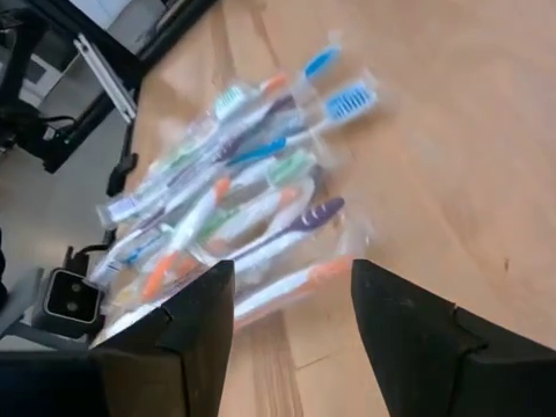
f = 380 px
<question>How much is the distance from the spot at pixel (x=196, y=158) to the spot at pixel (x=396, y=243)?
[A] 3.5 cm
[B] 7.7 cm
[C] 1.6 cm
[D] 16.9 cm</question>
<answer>[D] 16.9 cm</answer>
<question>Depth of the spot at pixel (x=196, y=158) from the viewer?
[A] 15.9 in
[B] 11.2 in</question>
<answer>[B] 11.2 in</answer>
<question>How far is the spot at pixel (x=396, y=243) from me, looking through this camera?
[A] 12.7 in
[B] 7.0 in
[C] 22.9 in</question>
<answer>[B] 7.0 in</answer>
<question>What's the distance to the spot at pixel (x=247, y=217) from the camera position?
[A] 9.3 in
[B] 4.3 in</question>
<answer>[A] 9.3 in</answer>
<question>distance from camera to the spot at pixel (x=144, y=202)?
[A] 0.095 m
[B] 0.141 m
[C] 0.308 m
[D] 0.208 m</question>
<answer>[C] 0.308 m</answer>
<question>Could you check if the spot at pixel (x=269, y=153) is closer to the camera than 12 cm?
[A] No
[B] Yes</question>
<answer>[A] No</answer>
